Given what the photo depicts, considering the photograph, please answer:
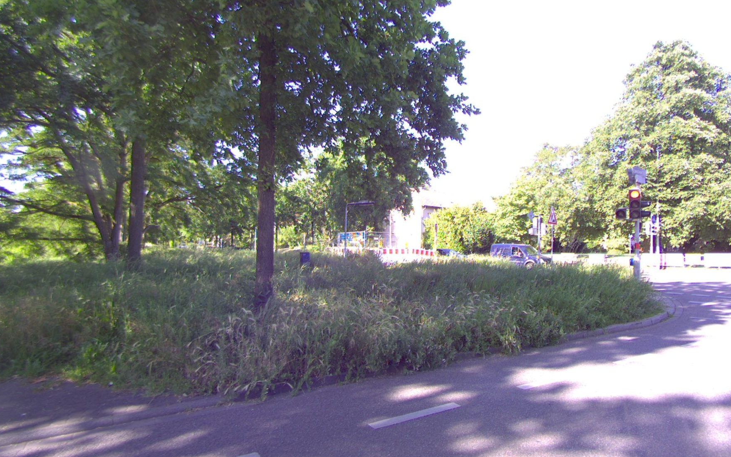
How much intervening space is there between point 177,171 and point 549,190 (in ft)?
95.0

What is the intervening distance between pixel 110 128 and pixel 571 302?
7.29 metres

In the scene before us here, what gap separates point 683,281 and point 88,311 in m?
21.0

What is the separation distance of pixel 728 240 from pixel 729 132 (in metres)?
7.50

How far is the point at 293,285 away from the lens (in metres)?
8.10

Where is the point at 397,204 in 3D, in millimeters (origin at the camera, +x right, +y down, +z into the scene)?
(2622, -1885, 33021)

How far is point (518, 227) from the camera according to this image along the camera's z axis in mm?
41169

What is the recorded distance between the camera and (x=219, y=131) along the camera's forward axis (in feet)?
23.7

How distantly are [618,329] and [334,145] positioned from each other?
622 cm

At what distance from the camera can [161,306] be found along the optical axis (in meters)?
5.26

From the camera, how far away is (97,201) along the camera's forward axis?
2189 centimetres

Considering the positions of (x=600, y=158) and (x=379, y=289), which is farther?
(x=600, y=158)

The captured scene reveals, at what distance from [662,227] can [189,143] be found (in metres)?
32.7

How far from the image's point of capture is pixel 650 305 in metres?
9.56

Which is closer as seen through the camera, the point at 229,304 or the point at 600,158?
the point at 229,304

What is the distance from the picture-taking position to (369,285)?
757cm

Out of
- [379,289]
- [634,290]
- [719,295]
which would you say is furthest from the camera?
[719,295]

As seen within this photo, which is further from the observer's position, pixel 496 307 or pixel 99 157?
pixel 99 157

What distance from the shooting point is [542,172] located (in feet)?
182

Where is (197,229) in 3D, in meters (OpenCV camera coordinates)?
(-31.83, 0.31, 77.68)

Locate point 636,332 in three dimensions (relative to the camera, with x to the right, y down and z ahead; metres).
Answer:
(4.89, 1.80, 7.34)

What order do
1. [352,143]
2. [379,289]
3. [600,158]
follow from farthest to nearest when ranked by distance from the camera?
1. [600,158]
2. [352,143]
3. [379,289]

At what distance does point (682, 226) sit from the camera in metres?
29.6
